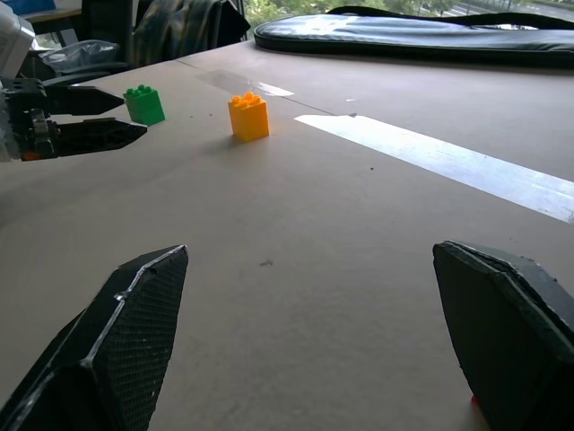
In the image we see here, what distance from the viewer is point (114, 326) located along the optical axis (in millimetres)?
62

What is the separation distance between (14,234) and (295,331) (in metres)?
0.239

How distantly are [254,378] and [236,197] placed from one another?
157 millimetres

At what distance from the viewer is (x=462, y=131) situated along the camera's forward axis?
0.355 metres

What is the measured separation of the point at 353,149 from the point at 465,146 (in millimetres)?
103

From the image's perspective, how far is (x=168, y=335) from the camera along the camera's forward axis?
86 millimetres

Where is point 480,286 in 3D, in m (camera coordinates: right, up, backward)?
(0.042, -0.015, -0.075)

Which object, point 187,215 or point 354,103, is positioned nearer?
point 187,215

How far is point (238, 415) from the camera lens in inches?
6.40

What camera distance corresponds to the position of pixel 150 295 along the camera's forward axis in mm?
76

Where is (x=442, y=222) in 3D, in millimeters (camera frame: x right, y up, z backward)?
(115, -5, -251)

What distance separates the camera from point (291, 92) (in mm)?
486

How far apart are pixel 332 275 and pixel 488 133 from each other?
0.799 feet

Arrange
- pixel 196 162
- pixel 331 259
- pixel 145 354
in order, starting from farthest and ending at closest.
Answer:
pixel 196 162
pixel 331 259
pixel 145 354

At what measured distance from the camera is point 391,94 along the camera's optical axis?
44.8cm

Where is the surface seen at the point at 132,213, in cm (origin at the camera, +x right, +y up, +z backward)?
(-12.2, 0.1, -29.3)

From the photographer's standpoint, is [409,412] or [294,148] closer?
[409,412]

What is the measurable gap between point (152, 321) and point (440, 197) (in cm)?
25.2

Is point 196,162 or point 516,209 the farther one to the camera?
point 196,162

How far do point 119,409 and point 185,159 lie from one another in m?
0.319

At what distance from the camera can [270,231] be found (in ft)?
0.858

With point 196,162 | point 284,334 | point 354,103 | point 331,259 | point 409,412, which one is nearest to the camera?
point 409,412

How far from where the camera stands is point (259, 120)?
377 millimetres
